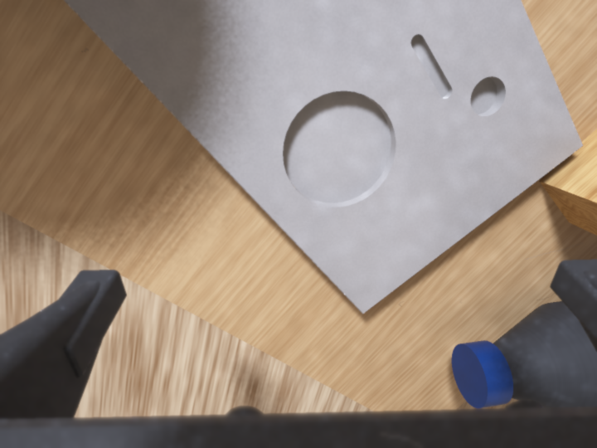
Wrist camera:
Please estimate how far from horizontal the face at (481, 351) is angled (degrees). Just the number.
88

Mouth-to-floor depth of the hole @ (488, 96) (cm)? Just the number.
0.6

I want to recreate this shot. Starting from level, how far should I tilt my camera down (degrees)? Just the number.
65

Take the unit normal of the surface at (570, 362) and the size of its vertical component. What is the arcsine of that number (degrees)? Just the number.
40

